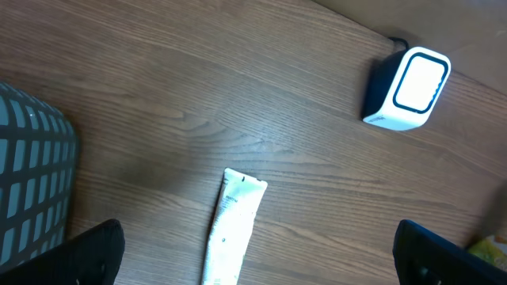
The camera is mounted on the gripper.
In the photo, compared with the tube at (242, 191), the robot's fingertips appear lower.
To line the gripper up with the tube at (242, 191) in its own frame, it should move 2 centimetres to the left and 16 centimetres down.
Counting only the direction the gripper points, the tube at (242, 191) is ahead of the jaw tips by 25 centimetres.
